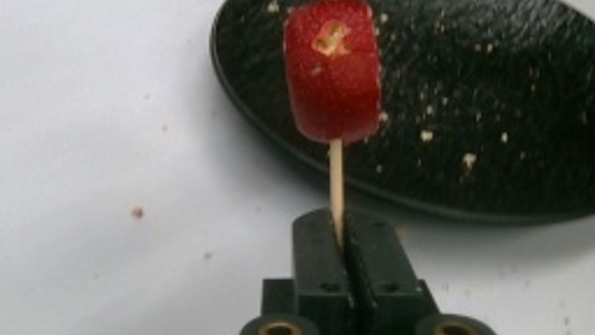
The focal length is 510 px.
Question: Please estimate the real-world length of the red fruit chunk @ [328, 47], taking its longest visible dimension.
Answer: Maybe 24 mm.

